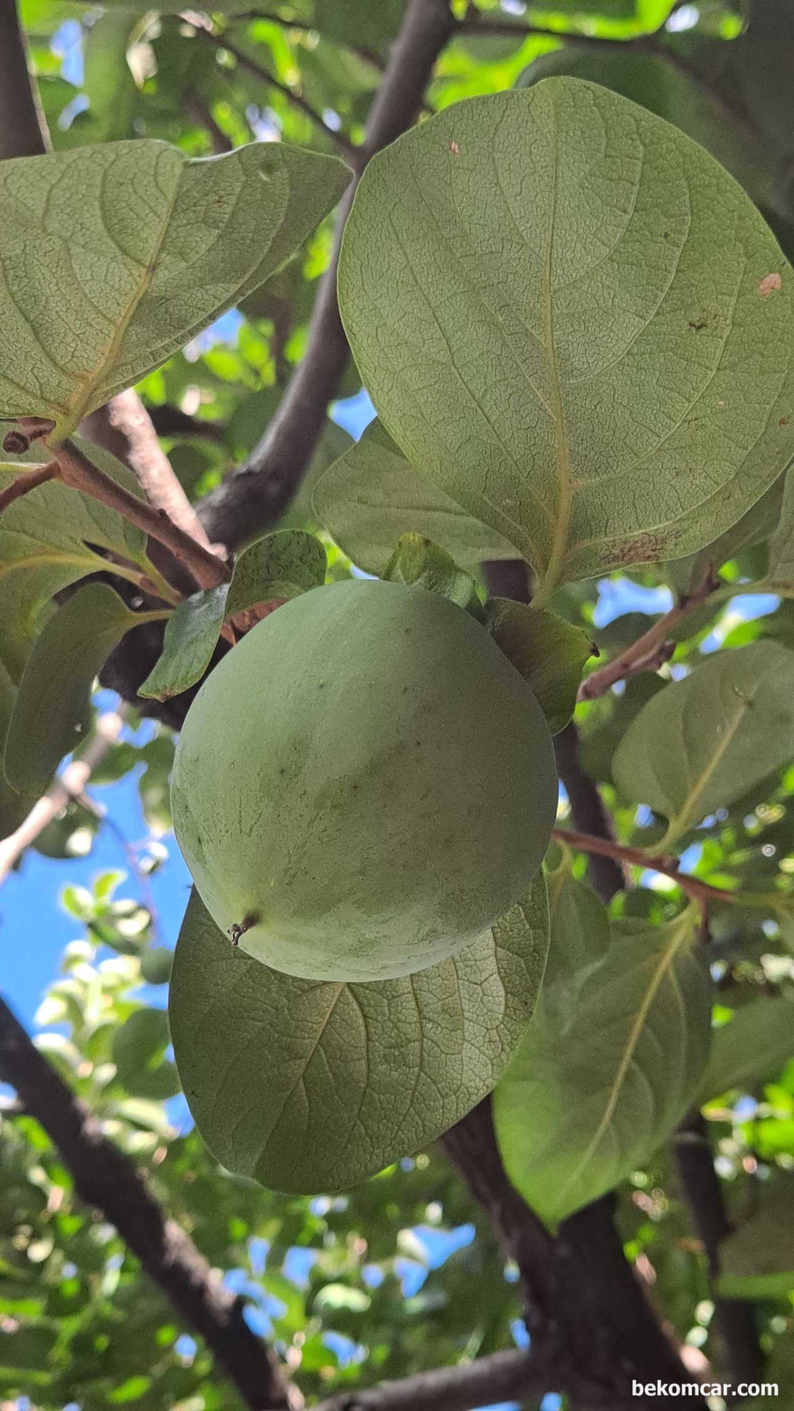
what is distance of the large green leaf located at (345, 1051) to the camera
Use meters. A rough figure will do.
0.27
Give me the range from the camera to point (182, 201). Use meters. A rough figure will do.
0.21
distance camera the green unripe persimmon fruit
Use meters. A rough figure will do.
0.20
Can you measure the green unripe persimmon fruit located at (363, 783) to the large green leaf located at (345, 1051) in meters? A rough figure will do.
0.09
